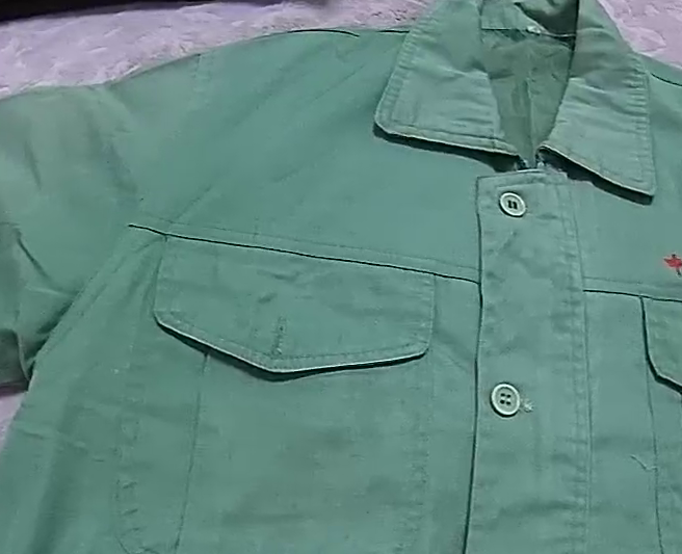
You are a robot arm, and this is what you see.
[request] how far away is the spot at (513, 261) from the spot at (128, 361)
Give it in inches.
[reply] Close to 7.7 inches.
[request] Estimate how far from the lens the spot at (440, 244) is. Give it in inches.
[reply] About 12.9 inches from the camera.
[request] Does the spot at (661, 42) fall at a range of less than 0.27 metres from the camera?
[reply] no
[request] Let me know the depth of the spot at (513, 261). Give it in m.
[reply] The spot at (513, 261) sits about 0.323 metres away.
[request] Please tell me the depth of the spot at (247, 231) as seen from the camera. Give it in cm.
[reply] About 32.5 centimetres.
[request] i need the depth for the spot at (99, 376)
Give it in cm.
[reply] Around 28.3 centimetres.
